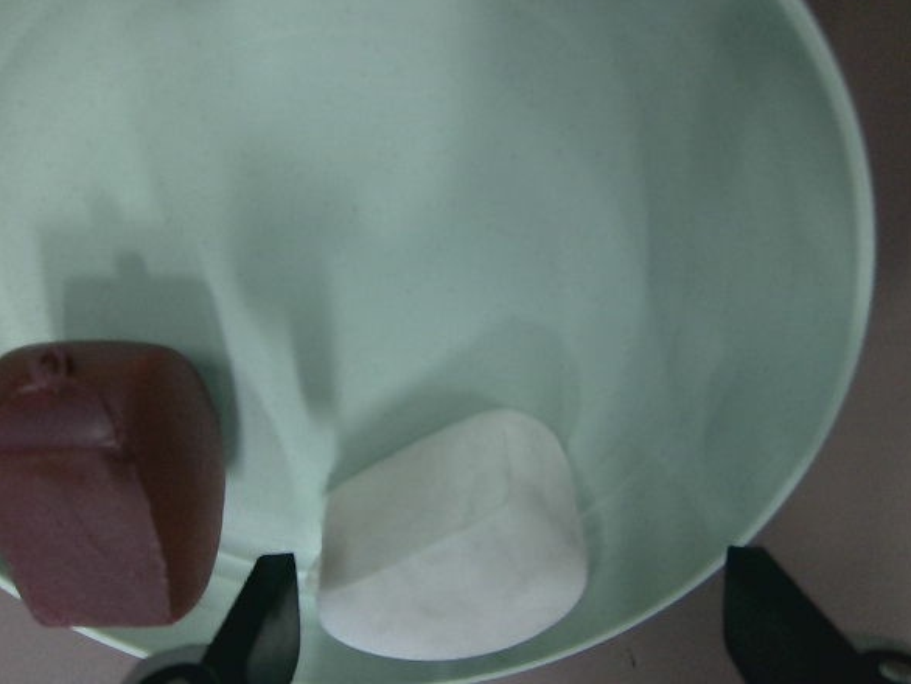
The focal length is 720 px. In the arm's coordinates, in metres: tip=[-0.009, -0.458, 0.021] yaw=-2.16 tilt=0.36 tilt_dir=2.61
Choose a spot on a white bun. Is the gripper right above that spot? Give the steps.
White bun: at (456, 538)
Spot straight below the gripper: (506, 572)
Gap right in the image ≈ -0.011 m
Gap up in the image ≈ 0.022 m
Image right, in the arm's axes = (cos(yaw), sin(yaw)) = (cos(-2.16), sin(-2.16)) = (-0.556, -0.831)
Image up, in the arm's axes = (-sin(yaw), cos(yaw)) = (0.831, -0.556)
Move = gap right · image right + gap up · image up = -0.011 · (-0.556, -0.831) + 0.022 · (0.831, -0.556) = (0.024, -0.003) m
New position = tip + move = (-0.009, -0.458) + (0.024, -0.003) = (0.015, -0.461) m
Length of the move = √(0.024² + (-0.003)²) = 0.024 m
Lined up (within 0.02 m)? 0.024 ≥ 0.02, so no
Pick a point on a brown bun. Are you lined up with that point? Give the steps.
Brown bun: at (97, 484)
Spot straight below the gripper: (506, 572)
Gap right in the image ≈ -0.074 m
Gap up in the image ≈ 0.042 m
Image right, in the arm's axes = (cos(yaw), sin(yaw)) = (cos(-2.16), sin(-2.16)) = (-0.556, -0.831)
Image up, in the arm's axes = (-sin(yaw), cos(yaw)) = (0.831, -0.556)
Move = gap right · image right + gap up · image up = -0.074 · (-0.556, -0.831) + 0.042 · (0.831, -0.556) = (0.076, 0.038) m
New position = tip + move = (-0.009, -0.458) + (0.076, 0.038) = (0.067, -0.420) m
Length of the move = √(0.076² + 0.038²) = 0.085 m
Lined up (within 0.02 m)? 0.085 ≥ 0.02, so no
